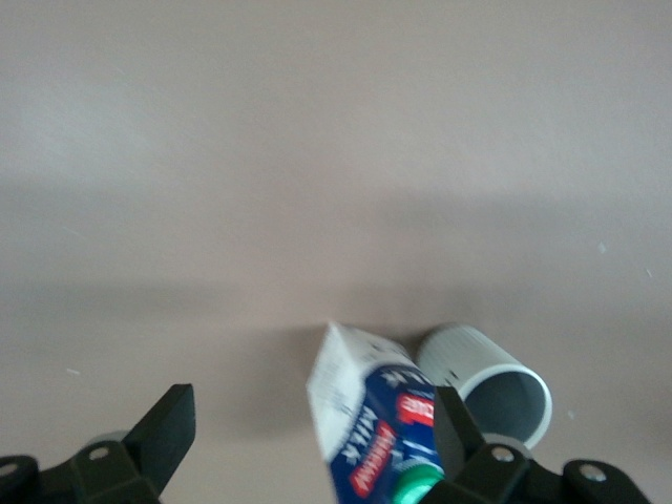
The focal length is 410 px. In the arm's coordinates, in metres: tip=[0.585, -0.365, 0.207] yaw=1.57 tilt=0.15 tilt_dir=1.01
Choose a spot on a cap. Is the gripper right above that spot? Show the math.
Cap: pixel (416, 480)
Where the gripper would land: (298, 285)
Gap right in the picture ≈ 0.054 m
Gap up in the picture ≈ -0.064 m
Picture right, in the arm's axes = (cos(yaw), sin(yaw)) = (cos(1.57), sin(1.57)) = (0.001, 1.000)
Picture up, in the arm's axes = (-sin(yaw), cos(yaw)) = (-1.000, 0.001)
Move = gap right * picture right + gap up * picture up = 0.054 * (0.001, 1.000) + (-0.064) * (-1.000, 0.001) = (0.064, 0.054) m
New position = tip + move = (0.585, -0.365) + (0.064, 0.054) = (0.649, -0.311) m
Distance to move = sqrt(0.064^2 + 0.054^2) = 0.084 m
Lined up (within 0.02 m)? 0.084 >= 0.02, so no
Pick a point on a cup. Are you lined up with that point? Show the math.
Cup: pixel (505, 396)
Where the gripper would land: (298, 285)
Gap right in the picture ≈ 0.182 m
Gap up in the picture ≈ -0.101 m
Picture right, in the arm's axes = (cos(yaw), sin(yaw)) = (cos(1.57), sin(1.57)) = (0.001, 1.000)
Picture up, in the arm's axes = (-sin(yaw), cos(yaw)) = (-1.000, 0.001)
Move = gap right * picture right + gap up * picture up = 0.182 * (0.001, 1.000) + (-0.101) * (-1.000, 0.001) = (0.101, 0.182) m
New position = tip + move = (0.585, -0.365) + (0.101, 0.182) = (0.686, -0.183) m
Distance to move = sqrt(0.101^2 + 0.182^2) = 0.208 m
Lined up (within 0.02 m)? 0.208 >= 0.02, so no
